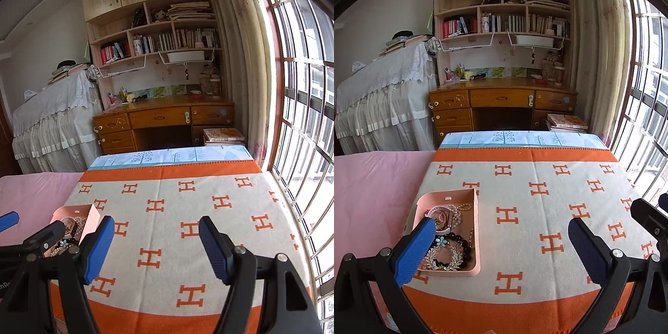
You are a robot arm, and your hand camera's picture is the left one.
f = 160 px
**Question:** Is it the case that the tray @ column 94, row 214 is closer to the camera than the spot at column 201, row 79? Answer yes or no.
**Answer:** Yes.

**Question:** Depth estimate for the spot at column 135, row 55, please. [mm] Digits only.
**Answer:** 1150

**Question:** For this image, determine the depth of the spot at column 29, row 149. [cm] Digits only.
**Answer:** 136.5

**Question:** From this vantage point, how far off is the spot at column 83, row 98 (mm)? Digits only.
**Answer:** 1219

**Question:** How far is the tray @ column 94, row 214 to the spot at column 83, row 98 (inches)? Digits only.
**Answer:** 50.8

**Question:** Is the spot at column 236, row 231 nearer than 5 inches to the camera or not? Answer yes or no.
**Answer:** No.

